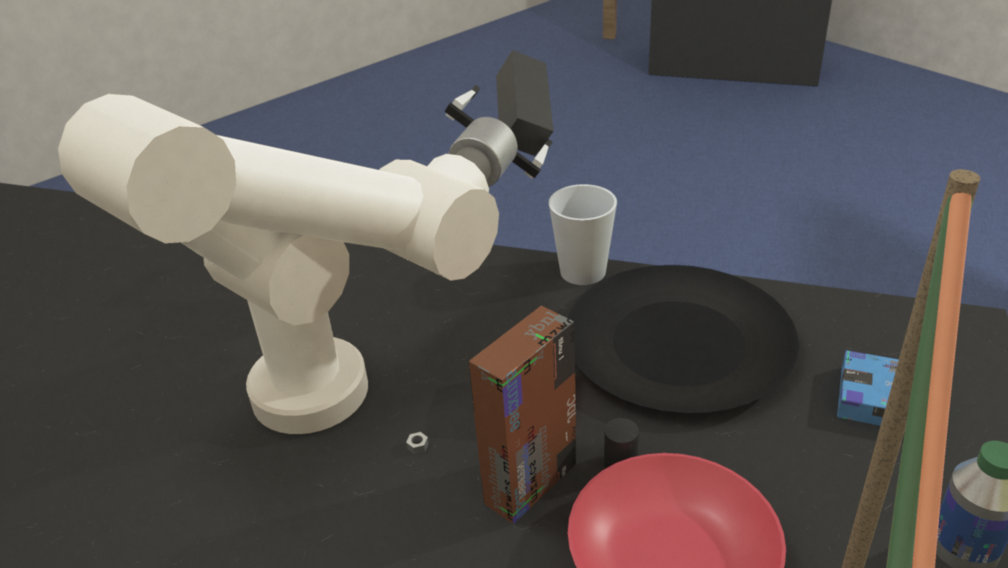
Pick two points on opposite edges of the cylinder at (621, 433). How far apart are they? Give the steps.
Real size ≈ 4.0 cm
Edge pixels: (621, 418), (621, 460)
Size in pixels = 460 - 418 = 42 px
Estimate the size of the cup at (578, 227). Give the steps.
Real size ≈ 12.3 cm
Edge pixels: (570, 282), (585, 185)
Size in pixels = √((585 - 570)² + (282 - 185)²) = 98 px
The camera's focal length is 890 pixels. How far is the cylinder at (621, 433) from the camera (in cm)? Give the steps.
Depth = focal length · real size / size in pixels = 890 · 4.0 / 42 = 84.8 cm
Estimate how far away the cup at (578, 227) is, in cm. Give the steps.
Depth = focal length · real size / size in pixels = 890 · 12.3 / 98 = 111.7 cm
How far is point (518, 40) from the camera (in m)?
4.137
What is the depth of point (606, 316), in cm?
105.8
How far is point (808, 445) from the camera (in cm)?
89.0
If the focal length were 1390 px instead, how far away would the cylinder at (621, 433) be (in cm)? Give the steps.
Depth = focal length · real size / size in pixels = 1390 · 4.0 / 42 = 132.4 cm
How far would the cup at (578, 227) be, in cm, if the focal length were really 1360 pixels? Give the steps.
Depth = focal length · real size / size in pixels = 1360 · 12.3 / 98 = 170.7 cm
